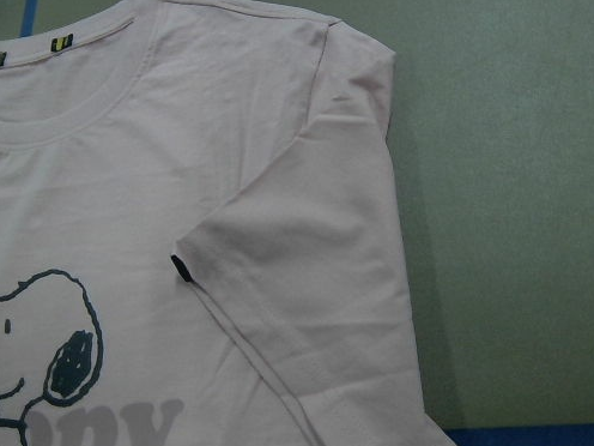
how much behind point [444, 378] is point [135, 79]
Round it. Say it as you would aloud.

Ten centimetres.

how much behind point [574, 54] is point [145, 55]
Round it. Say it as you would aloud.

Seven centimetres.

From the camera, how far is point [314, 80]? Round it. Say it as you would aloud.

Thirty-three centimetres.

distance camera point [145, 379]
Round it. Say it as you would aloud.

Thirty centimetres.

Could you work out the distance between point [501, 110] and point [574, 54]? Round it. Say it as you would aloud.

Five centimetres.

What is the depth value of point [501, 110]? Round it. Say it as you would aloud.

Twenty-nine centimetres.

